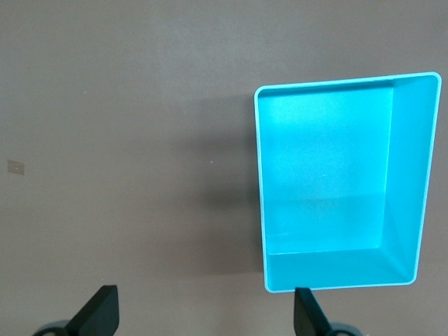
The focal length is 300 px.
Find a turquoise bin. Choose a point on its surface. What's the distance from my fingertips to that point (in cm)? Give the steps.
Where the fingertips would meet: at (209, 295), depth ~ 16.4 cm
Turquoise bin: at (346, 145), depth ~ 50.9 cm
Ahead = object depth - fingertip depth = 50.9 - 16.4 = 34.5 cm
Right of the fingertips ~ 21.1 cm
Down from the fingertips ~ -12.8 cm
Straight-line distance = sqrt(ahead**2 + right**2 + down**2) = sqrt(34.5**2 + 21.1**2 + (-12.8)**2) = 42.4 cm
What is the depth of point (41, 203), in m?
0.556
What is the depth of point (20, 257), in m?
0.591
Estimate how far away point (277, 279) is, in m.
0.506
